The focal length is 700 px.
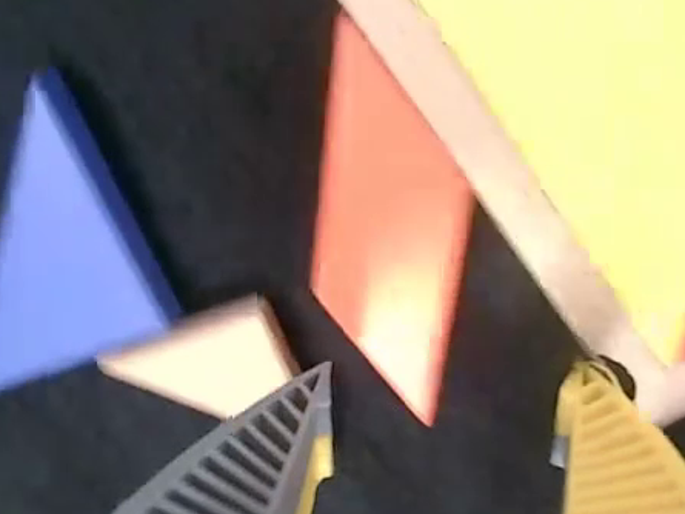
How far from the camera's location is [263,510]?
91mm

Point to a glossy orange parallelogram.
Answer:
(385, 250)

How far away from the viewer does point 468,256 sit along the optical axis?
5.15 inches

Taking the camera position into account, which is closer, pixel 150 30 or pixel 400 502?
pixel 150 30

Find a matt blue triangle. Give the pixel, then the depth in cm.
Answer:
(54, 250), 12.7 cm

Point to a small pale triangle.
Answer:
(207, 356)

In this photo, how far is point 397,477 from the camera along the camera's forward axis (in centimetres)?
15.0

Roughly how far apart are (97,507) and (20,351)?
4.5cm

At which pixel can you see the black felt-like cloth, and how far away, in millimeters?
(177, 10), 121 millimeters

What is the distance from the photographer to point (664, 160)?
0.119 metres

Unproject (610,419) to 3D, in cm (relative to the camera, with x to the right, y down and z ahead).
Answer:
(4.2, 2.5, 10.7)

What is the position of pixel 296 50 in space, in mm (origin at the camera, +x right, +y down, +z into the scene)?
(-8, -35, 121)

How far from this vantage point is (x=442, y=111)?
0.388ft

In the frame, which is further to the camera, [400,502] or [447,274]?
[400,502]

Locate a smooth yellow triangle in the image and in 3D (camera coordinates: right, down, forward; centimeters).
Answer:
(593, 90), at (4.2, -2.8, 11.6)

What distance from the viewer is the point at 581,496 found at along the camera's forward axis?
9.1cm

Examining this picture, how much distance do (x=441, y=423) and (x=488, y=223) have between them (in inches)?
1.75

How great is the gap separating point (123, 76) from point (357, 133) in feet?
0.139

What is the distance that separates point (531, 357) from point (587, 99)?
2.01 inches

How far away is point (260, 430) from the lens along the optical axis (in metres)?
0.109

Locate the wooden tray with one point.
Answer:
[516,213]

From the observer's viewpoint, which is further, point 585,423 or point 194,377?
point 194,377

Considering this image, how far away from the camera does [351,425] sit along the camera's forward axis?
146 millimetres
